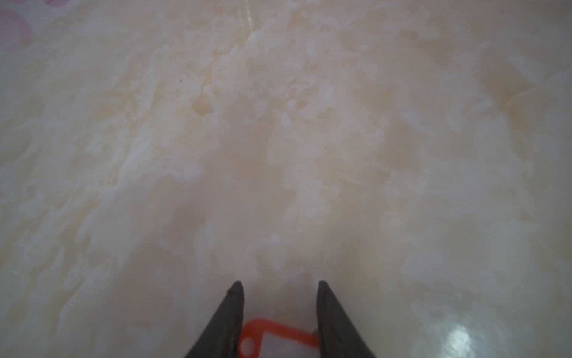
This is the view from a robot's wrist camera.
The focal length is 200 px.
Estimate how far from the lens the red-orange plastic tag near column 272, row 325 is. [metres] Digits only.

0.10

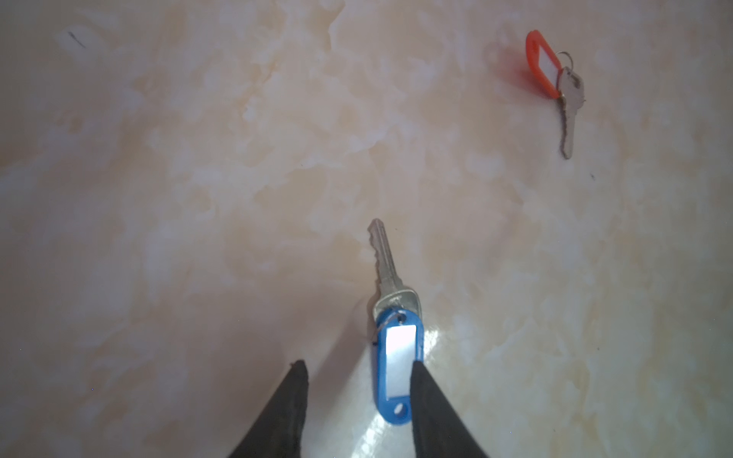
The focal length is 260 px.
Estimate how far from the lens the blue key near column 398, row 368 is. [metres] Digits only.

0.12

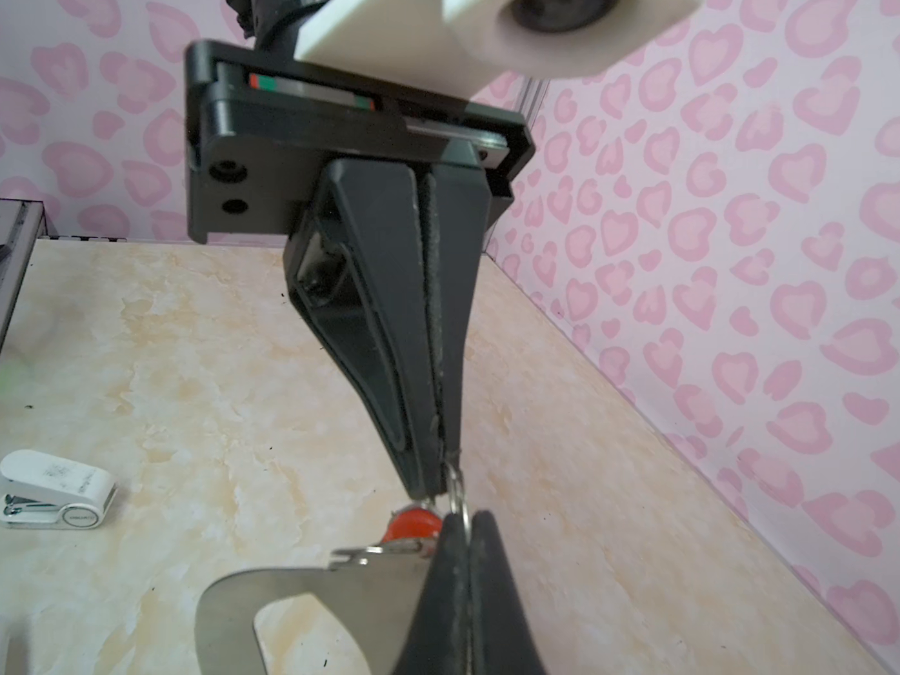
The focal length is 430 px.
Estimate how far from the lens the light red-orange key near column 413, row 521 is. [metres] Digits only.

0.11

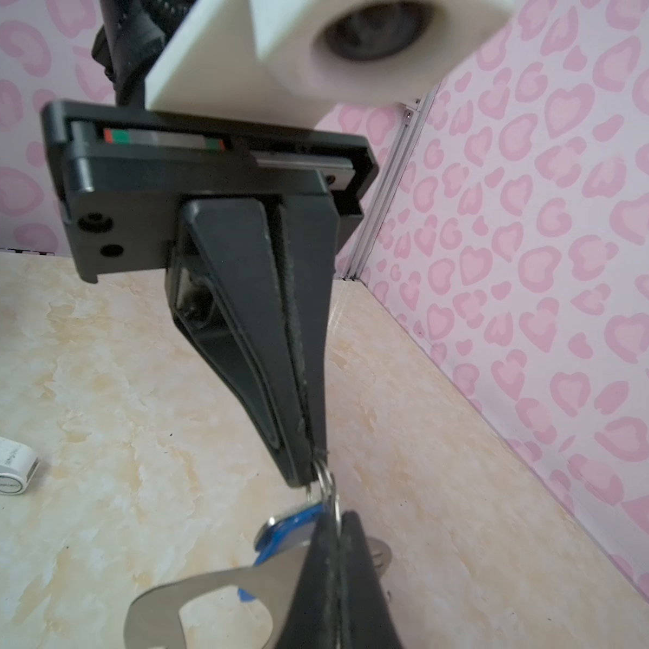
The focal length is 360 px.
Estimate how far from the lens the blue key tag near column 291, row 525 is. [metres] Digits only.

0.11

